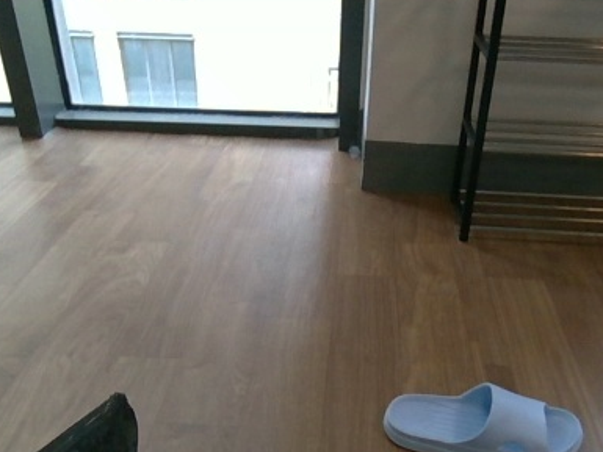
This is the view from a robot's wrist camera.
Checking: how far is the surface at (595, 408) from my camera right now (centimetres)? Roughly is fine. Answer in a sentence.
Relative to the camera, the surface at (595, 408) sits at a depth of 79 centimetres.
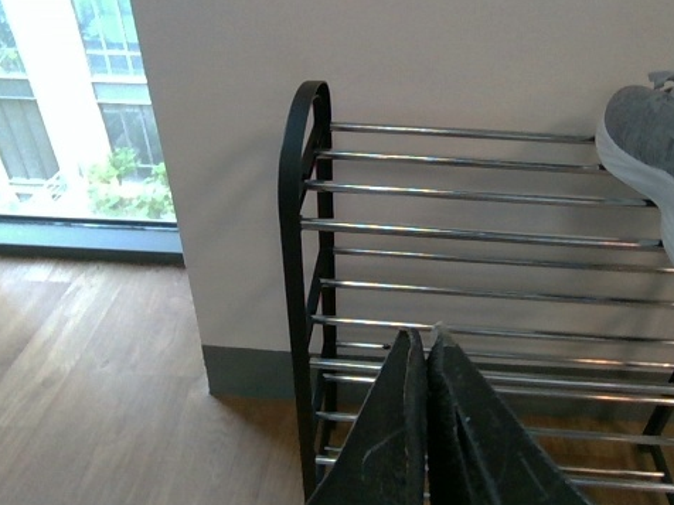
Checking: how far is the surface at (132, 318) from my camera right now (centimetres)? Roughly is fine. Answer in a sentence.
Relative to the camera, the surface at (132, 318) sits at a depth of 106 centimetres.
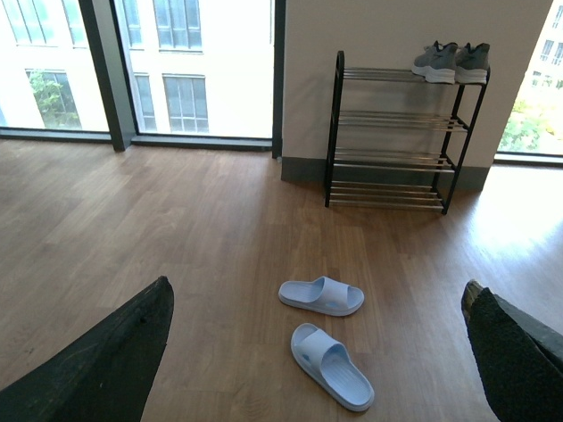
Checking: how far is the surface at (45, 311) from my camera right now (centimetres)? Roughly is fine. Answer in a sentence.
Relative to the camera, the surface at (45, 311) sits at a depth of 81 centimetres.
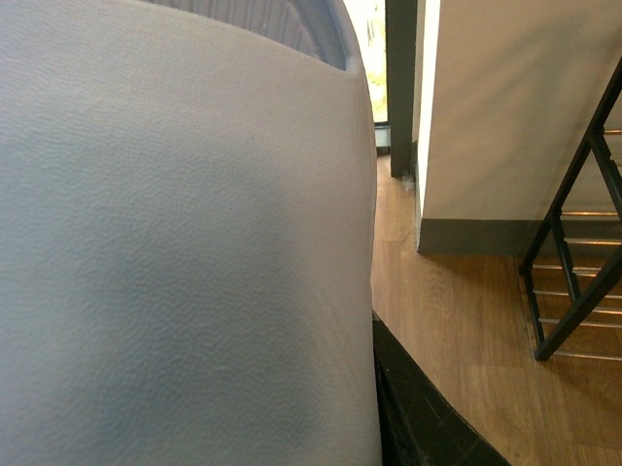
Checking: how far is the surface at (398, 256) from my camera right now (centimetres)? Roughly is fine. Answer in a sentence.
Relative to the camera, the surface at (398, 256) sits at a depth of 77 centimetres.
